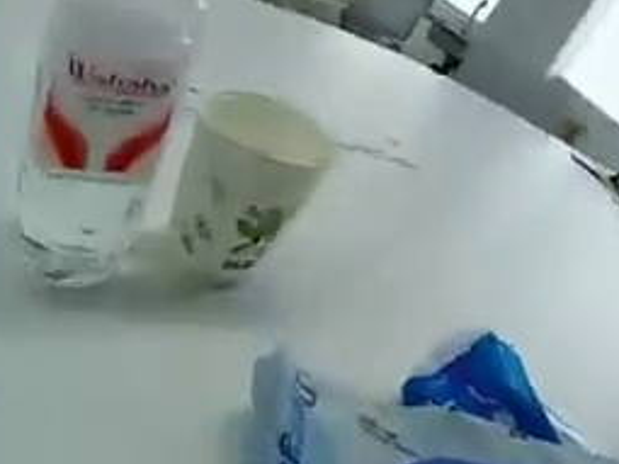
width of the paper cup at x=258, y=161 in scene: 5.6 cm.
